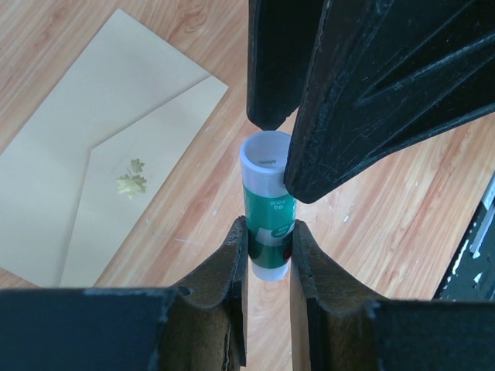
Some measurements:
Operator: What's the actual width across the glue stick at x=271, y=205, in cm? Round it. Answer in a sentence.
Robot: For the glue stick at x=271, y=205, the width is 2 centimeters.
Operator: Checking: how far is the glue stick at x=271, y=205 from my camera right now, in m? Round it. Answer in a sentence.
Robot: The glue stick at x=271, y=205 has a depth from the camera of 0.11 meters.
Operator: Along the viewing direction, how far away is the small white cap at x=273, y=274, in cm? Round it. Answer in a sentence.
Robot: The small white cap at x=273, y=274 lies at roughly 14 centimeters from the camera.
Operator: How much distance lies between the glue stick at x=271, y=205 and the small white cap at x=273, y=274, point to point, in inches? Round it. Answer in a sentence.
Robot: From the glue stick at x=271, y=205 to the small white cap at x=273, y=274 it is 2 inches.
